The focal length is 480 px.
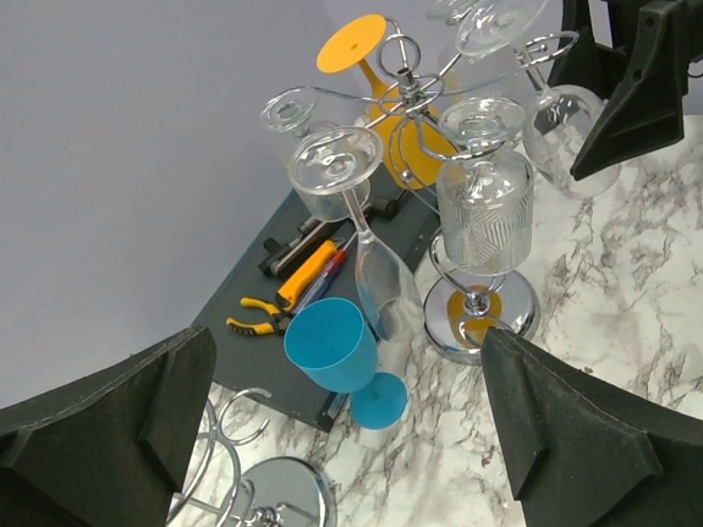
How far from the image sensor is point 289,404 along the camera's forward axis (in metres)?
0.58

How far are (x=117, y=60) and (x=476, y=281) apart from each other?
0.55 metres

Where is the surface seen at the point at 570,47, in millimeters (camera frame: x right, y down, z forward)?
(179, -177, 388)

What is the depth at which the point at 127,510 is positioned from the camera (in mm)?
100

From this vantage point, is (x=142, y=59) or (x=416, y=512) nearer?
(x=416, y=512)

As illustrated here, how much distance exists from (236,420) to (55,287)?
28.8cm

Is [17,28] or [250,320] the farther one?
[250,320]

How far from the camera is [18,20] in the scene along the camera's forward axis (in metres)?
0.55

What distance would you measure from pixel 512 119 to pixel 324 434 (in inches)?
17.19

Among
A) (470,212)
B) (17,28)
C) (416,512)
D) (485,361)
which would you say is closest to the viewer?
(485,361)

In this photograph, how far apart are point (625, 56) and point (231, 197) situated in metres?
0.61

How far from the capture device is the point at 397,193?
0.73m

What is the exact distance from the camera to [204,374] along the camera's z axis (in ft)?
0.48

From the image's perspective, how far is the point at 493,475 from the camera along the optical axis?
1.583 feet

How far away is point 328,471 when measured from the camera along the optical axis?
21.78 inches

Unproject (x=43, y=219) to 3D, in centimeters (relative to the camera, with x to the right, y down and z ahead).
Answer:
(-37.7, -5.3, 59.6)

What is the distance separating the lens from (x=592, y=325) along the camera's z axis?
54.5 cm

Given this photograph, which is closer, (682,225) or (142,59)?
(682,225)

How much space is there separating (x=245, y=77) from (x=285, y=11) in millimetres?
151

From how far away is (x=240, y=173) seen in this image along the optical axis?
820mm

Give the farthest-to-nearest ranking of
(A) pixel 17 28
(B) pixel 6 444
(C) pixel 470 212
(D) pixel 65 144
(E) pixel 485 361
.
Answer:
(D) pixel 65 144 → (A) pixel 17 28 → (C) pixel 470 212 → (E) pixel 485 361 → (B) pixel 6 444

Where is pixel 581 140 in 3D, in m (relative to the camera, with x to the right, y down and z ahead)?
(0.180, -0.097, 0.371)

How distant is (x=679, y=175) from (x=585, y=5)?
0.37m
